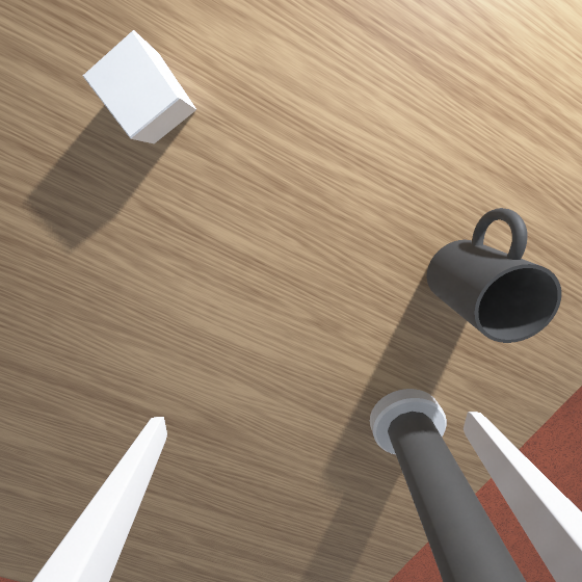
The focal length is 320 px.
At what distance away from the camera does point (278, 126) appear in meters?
0.289

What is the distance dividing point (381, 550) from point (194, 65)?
2.220ft

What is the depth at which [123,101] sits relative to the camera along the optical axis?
0.779ft

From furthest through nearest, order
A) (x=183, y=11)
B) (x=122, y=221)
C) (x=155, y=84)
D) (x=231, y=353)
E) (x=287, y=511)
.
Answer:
(x=287, y=511), (x=231, y=353), (x=122, y=221), (x=183, y=11), (x=155, y=84)

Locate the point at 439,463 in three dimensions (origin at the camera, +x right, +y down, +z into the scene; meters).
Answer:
(0.144, 0.167, 0.310)

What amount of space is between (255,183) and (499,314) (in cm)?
26.2

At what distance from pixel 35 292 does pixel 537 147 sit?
0.523 m

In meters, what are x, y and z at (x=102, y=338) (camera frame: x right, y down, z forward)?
(-0.213, 0.053, 0.362)

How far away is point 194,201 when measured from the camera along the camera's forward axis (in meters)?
0.311

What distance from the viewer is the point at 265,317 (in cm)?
35.6

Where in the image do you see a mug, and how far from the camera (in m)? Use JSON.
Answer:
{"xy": [508, 296], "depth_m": 0.305}

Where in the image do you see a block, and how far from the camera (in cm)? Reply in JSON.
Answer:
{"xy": [139, 89], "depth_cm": 23.5}

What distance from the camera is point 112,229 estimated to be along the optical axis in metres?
0.319

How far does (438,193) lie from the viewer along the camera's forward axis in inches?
12.30

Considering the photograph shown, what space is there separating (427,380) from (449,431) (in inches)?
3.53

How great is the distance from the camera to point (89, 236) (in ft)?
1.055

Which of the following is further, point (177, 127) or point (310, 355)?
point (310, 355)

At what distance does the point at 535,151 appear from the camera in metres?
0.300

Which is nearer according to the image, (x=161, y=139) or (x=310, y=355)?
(x=161, y=139)
